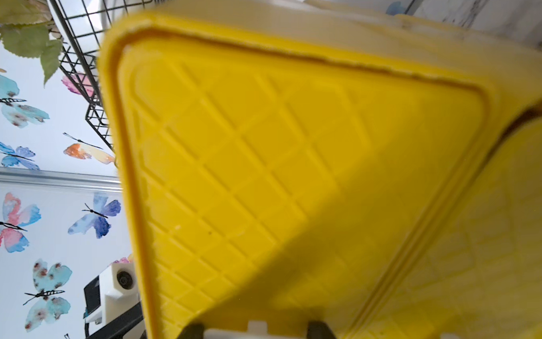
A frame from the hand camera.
[request] What is the direct line distance between the point at 295,186 and the point at 241,228, in centimeters? Answer in a sentence.
[reply] The straight-line distance between the point at 295,186 and the point at 241,228 is 1.7 centimetres.
[request] Camera distance of the point at 241,228, in centimeters? Answer in a sentence.
[reply] The depth at the point at 241,228 is 6.6 centimetres.
[request] Identify whichever of the point at 284,283 and the point at 347,127 lies farther from the camera. Answer in a sentence.
[reply] Between the point at 284,283 and the point at 347,127, the greater distance from the camera belongs to the point at 284,283.
[request] Are the camera and the point at 367,260 less than 3 centimetres apart? Answer yes or no.
[reply] No
